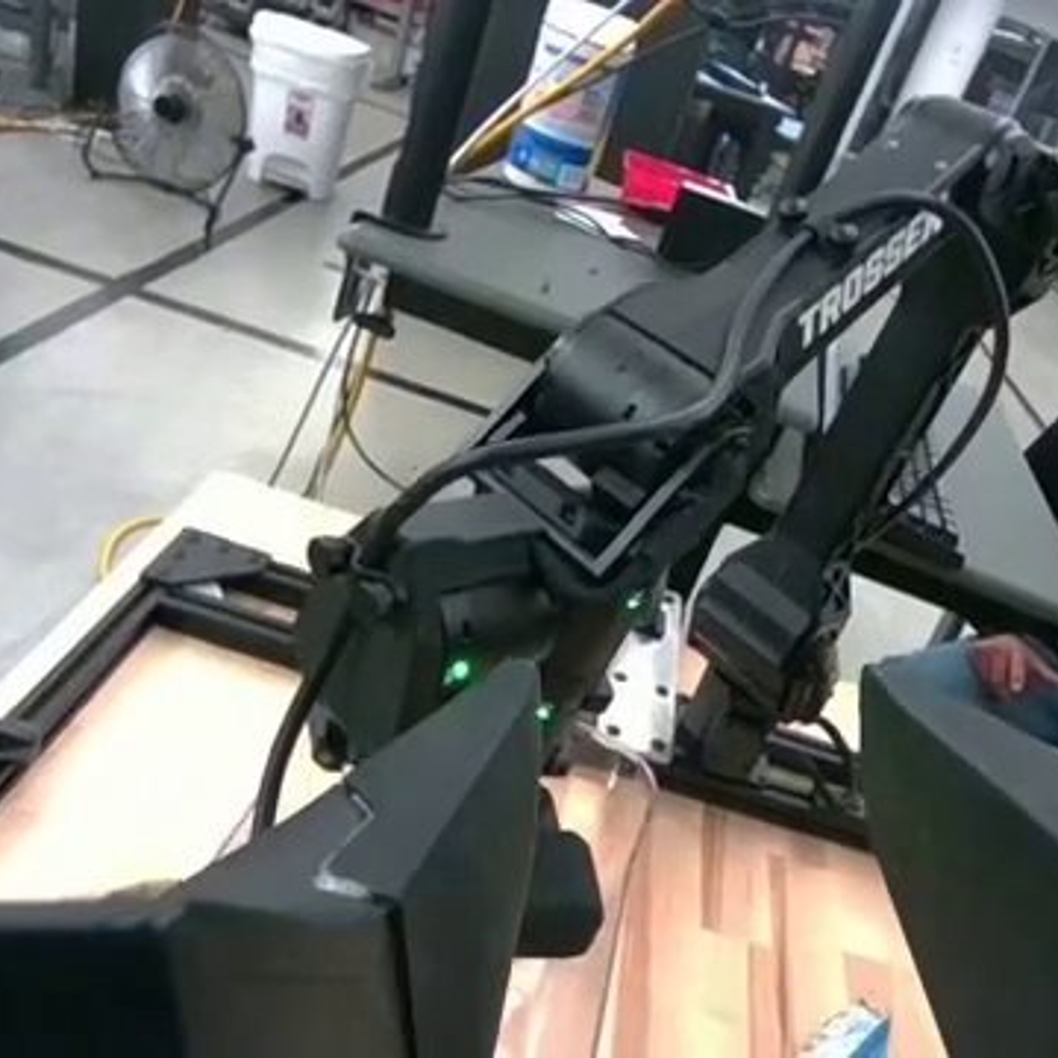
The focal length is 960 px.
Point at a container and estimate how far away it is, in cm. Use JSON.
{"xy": [307, 60], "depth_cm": 330.0}
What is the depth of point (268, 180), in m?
3.548
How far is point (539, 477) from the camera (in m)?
0.319
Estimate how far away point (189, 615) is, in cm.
58.0
